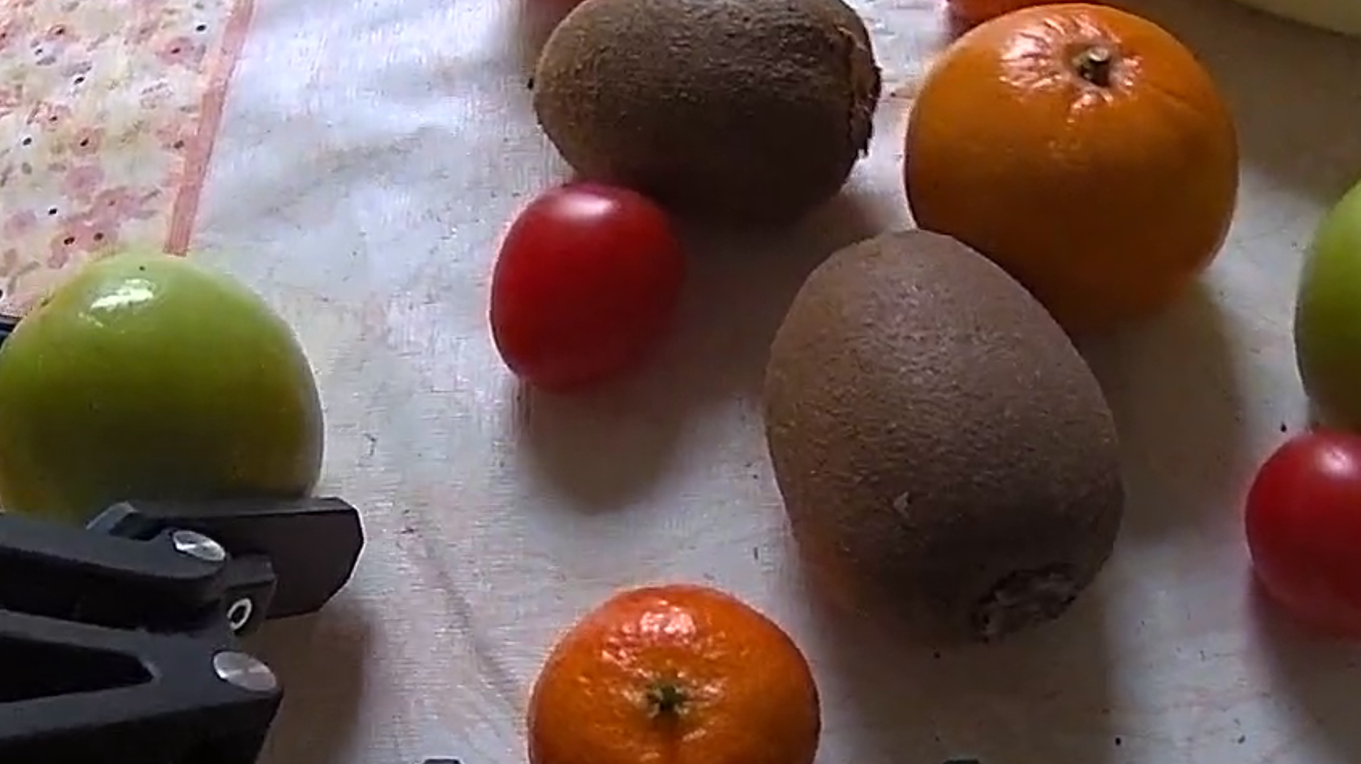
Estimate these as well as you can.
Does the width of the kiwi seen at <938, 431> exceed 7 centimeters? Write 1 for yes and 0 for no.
0
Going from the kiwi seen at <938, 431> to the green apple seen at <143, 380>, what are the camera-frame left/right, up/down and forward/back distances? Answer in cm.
Left 11.0 centimeters / up 0.8 centimeters / back 0.4 centimeters
